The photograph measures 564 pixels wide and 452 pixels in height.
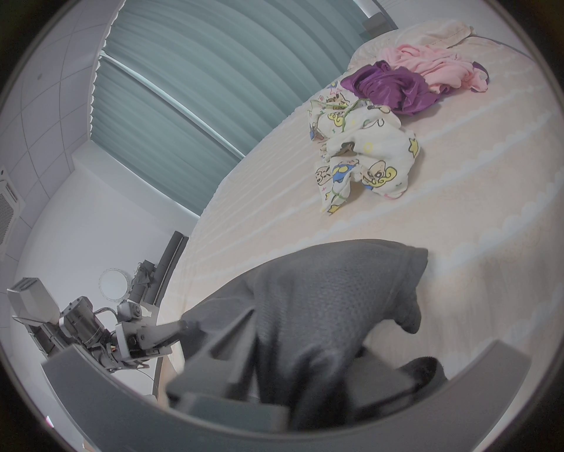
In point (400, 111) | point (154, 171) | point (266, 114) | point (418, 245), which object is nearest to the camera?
point (418, 245)

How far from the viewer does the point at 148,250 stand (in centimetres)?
183.3

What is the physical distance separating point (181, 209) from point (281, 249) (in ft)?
8.835

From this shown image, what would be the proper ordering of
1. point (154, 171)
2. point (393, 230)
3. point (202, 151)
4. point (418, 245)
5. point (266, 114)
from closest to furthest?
point (418, 245), point (393, 230), point (266, 114), point (202, 151), point (154, 171)

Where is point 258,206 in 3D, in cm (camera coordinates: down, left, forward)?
(-5.4, 6.2, 40.2)

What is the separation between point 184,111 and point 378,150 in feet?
6.071

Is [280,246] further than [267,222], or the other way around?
[267,222]

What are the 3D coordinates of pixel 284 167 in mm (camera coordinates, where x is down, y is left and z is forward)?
(-166, -9, 415)

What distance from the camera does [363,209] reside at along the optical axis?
6.55 inches

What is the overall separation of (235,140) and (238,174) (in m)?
0.785

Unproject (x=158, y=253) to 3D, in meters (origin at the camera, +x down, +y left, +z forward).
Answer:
(0.409, 1.903, 1.935)

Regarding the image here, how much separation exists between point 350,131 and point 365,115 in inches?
1.17

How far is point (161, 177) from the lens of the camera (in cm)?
185.7

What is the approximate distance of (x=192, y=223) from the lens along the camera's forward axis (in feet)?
7.816

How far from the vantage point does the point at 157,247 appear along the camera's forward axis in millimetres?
1951

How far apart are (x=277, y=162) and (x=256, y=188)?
0.374 ft

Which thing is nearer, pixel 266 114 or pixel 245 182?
pixel 245 182

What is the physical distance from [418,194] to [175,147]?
2182 millimetres

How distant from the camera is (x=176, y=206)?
2250 millimetres

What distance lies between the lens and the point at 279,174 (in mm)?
412

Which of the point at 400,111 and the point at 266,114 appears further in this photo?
the point at 266,114

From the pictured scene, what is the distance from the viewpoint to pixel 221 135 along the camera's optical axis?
139.1cm

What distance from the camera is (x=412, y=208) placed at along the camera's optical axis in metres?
0.123
